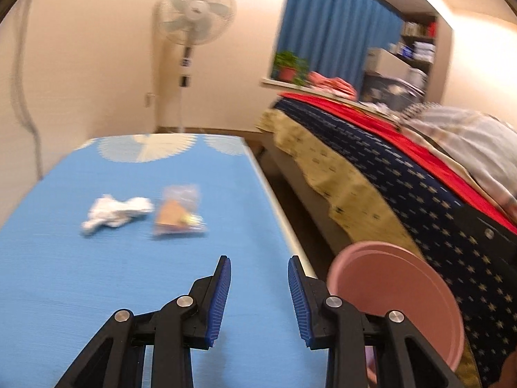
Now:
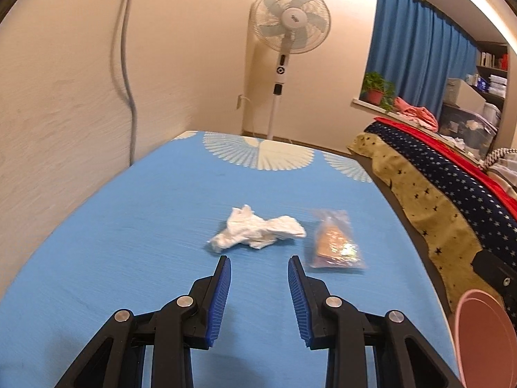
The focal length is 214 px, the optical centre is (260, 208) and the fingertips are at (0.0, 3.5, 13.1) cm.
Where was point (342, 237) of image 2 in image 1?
[183, 206]
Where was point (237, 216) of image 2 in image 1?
[99, 204]
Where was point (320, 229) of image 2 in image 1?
[166, 203]
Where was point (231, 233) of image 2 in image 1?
[92, 217]
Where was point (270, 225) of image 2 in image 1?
[122, 207]
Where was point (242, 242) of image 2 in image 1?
[103, 224]
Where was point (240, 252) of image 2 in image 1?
[104, 232]
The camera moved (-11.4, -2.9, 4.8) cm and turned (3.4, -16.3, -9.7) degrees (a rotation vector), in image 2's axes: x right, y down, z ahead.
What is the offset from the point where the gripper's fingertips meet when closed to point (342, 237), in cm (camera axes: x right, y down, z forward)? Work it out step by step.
Match in image 1: (183, 206)
Lens distortion: too large to triangulate
Depth: about 22.1 cm
Right of the camera: about 9.0 cm
Down from the camera: about 3.1 cm
Offset = (right, down, depth) - fingertips = (9.0, 3.1, 22.1) - (0.0, 3.5, 13.1) = (9.0, -0.4, 9.0) cm
Would closing now pinch that exact spot? no
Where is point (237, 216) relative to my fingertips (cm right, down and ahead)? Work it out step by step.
Match in image 1: (99, 204)
Lens distortion: too large to triangulate
Depth: about 22.5 cm
Right of the camera = (x - centre x) * depth / focal length = (237 - 260) * 22.5 / 214 = -2.4 cm
Down from the camera = (y - centre y) * depth / focal length = (216 - 208) * 22.5 / 214 = 0.8 cm
Offset = (right, down, depth) - fingertips = (-2.4, 0.8, 22.5) - (0.0, 3.5, 13.1) = (-2.4, -2.7, 9.4) cm
Would closing now pinch that exact spot? no
